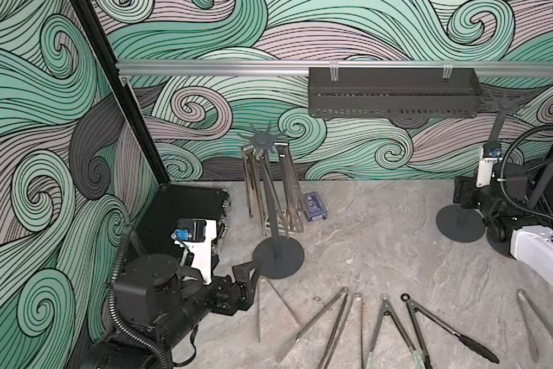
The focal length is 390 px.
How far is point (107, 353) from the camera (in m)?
0.43
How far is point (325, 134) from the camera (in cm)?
116.4
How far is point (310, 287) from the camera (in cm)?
100.3
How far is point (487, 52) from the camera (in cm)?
96.5
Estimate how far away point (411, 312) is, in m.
0.94
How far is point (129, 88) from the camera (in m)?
1.03
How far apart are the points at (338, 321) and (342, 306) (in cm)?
4.2
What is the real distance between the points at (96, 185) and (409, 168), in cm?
86.6
